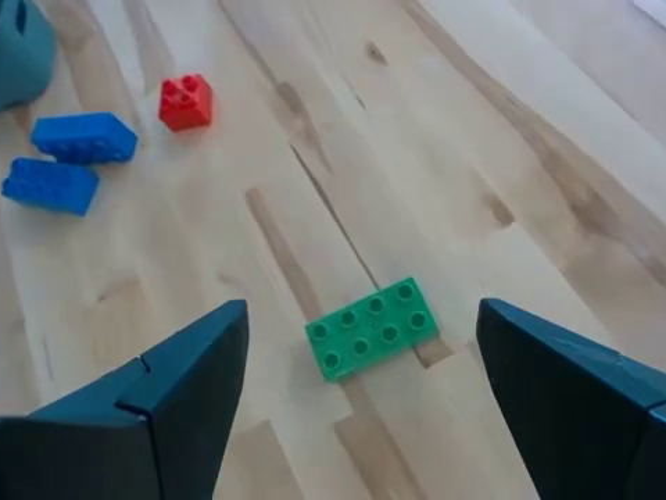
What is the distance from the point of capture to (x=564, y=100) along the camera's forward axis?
269mm

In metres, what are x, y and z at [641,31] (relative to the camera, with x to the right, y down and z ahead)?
(0.187, -0.133, 0.271)

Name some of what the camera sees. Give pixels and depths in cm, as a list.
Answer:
- lone green brick (373, 329): 23.0 cm

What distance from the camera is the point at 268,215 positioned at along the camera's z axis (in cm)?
29.1

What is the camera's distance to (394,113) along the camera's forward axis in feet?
0.96

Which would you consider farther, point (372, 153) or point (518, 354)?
point (372, 153)

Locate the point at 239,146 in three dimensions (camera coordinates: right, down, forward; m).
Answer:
(-0.065, -0.072, 0.315)

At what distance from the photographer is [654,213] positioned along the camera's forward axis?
0.24m

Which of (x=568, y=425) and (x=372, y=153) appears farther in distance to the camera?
(x=372, y=153)

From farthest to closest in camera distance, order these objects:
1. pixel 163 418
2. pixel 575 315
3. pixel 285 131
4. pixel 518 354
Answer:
pixel 285 131, pixel 575 315, pixel 518 354, pixel 163 418

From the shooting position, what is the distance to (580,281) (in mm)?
234

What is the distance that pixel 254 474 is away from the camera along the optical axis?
242mm

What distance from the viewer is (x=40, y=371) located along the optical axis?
294mm

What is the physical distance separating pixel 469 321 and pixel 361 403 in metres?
0.07

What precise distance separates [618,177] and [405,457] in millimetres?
189

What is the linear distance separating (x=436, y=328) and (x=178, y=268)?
0.555ft

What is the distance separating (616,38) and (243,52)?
253 mm

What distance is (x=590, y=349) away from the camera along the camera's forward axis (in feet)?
0.26
